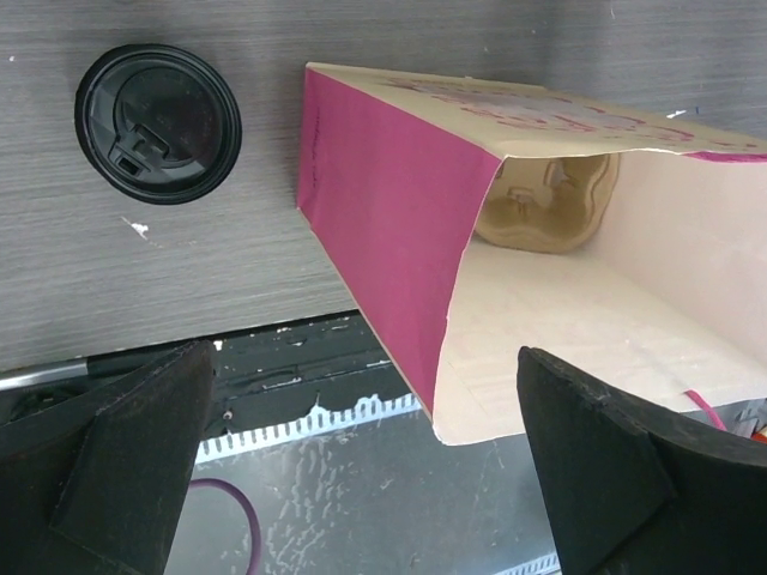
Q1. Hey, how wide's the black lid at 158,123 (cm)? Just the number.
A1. 9.4

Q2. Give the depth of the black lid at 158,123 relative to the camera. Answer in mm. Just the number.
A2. 315

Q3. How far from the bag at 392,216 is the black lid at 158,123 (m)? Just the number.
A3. 0.182

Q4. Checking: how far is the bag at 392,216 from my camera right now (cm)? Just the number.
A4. 22.1

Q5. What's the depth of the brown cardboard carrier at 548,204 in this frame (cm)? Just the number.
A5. 40.7

